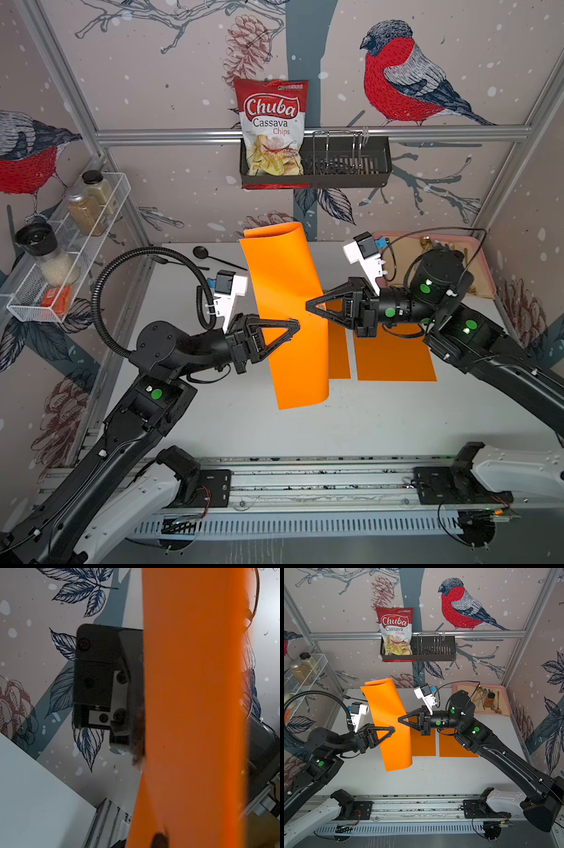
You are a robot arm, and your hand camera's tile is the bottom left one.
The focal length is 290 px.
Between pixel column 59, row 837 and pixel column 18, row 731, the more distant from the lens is pixel column 18, row 731.
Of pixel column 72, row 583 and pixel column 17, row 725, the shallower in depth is pixel column 72, row 583.
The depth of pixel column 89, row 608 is 74cm.
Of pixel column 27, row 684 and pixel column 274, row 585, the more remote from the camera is pixel column 27, row 684.
